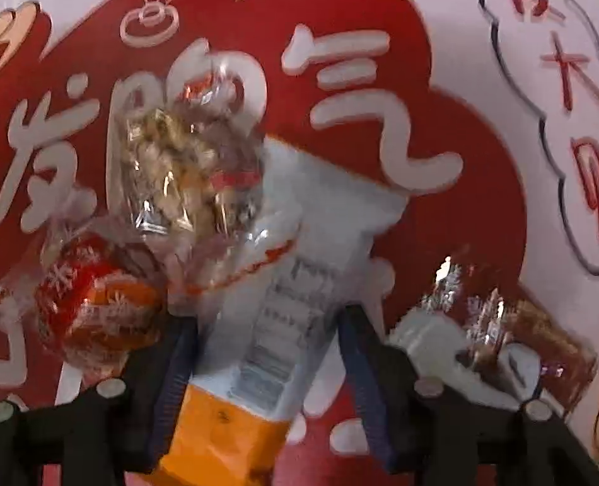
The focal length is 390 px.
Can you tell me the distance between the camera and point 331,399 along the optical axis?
125mm

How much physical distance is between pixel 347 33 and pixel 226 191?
9.5 cm

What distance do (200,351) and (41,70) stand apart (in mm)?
173

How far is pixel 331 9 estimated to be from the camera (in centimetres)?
15.3

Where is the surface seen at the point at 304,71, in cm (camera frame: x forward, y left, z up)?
(14.7, -0.3, 7.0)

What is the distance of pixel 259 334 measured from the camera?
11.0 centimetres

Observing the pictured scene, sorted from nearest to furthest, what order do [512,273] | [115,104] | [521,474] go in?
[521,474] → [512,273] → [115,104]

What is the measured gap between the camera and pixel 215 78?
14.9cm

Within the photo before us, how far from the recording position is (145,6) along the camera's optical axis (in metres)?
0.160

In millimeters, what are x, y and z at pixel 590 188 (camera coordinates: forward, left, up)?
(132, -128, 21)

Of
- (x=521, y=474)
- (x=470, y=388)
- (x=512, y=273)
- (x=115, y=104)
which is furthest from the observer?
(x=115, y=104)

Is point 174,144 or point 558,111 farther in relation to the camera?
point 558,111

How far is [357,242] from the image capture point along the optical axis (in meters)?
0.118

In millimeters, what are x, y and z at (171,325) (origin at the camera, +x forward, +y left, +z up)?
(102, 35, -23)

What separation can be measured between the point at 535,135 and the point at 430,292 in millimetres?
83

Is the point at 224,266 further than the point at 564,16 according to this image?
No

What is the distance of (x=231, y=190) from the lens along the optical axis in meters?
0.114

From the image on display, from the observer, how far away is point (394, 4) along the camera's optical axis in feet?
0.500

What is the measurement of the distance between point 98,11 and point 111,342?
6.96 inches

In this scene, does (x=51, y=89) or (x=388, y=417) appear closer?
(x=388, y=417)

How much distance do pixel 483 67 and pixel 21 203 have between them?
22.0 centimetres

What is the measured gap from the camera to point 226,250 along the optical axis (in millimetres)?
115

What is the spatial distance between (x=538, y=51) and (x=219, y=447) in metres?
0.214
